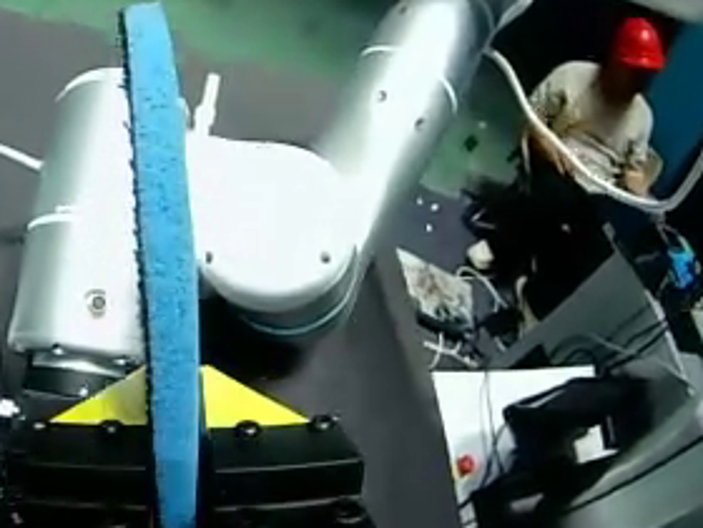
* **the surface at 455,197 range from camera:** 230 centimeters
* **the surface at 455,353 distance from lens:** 169 centimeters
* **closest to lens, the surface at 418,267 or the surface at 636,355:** the surface at 636,355
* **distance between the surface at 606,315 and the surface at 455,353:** 63 centimeters
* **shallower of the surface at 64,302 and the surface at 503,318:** the surface at 64,302
